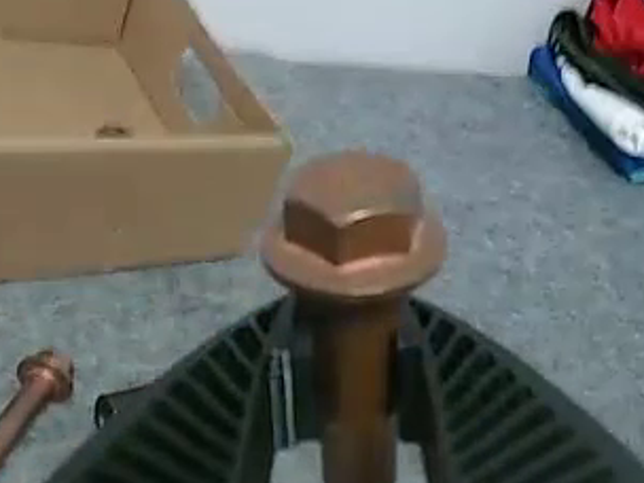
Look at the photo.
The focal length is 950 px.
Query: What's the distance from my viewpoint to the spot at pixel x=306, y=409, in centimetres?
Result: Estimated at 12.3 cm.
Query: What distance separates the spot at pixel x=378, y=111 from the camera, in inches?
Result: Its depth is about 24.5 in.
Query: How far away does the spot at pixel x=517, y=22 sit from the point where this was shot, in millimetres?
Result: Its depth is about 716 mm.
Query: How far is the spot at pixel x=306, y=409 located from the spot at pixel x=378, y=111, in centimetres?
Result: About 51.3 cm apart.
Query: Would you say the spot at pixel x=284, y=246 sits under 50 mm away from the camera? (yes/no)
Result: no
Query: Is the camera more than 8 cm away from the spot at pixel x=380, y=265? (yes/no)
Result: yes
